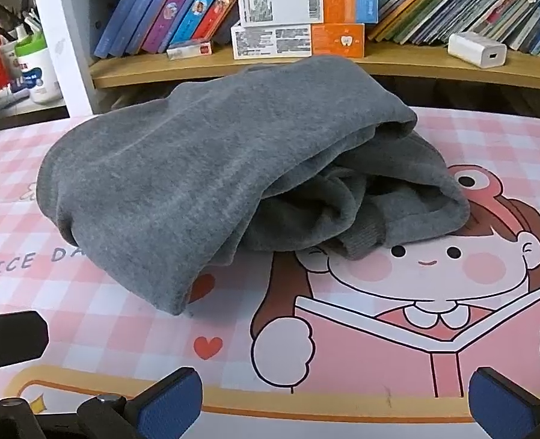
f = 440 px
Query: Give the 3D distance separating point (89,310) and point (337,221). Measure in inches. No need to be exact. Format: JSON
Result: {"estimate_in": 7}
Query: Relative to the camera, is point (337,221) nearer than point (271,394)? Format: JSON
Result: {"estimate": false}
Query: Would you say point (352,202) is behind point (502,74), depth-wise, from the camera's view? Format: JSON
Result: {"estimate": false}
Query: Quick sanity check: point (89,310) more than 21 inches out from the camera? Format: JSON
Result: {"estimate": false}
